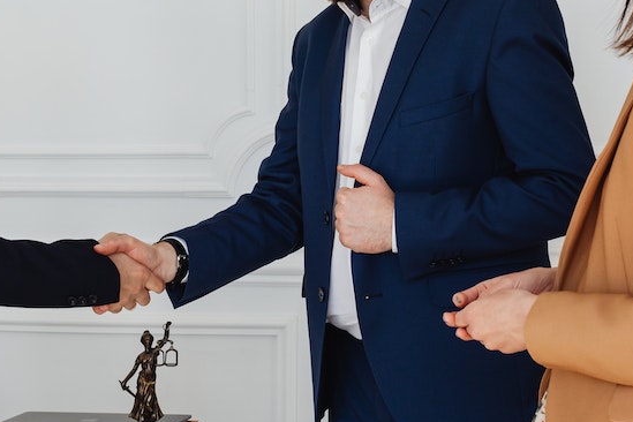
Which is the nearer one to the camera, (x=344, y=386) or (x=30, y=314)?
(x=344, y=386)

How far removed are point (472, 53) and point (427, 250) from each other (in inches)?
14.1

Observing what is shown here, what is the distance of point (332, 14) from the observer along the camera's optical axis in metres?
2.51

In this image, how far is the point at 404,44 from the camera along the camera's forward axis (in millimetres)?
2247

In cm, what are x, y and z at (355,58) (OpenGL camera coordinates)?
(7, 29, -240)

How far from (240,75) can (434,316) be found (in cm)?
175

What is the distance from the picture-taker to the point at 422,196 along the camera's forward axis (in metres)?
2.13

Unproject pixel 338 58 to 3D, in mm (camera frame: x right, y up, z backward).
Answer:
(42, 292, -2402)

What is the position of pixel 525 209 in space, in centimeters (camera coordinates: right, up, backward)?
(34, 0, -212)

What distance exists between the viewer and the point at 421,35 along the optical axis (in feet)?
7.35

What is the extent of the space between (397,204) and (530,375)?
366 mm

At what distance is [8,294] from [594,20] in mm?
2067

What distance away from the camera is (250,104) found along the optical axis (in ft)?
12.3

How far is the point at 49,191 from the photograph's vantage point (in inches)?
150

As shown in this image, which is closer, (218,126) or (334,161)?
(334,161)

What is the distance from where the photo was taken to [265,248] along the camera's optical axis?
2.64 meters

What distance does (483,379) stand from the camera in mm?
2156

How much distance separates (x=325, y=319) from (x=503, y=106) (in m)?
0.50

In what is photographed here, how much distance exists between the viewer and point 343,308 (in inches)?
91.3

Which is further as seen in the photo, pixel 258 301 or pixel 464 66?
pixel 258 301

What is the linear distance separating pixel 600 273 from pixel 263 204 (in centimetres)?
124
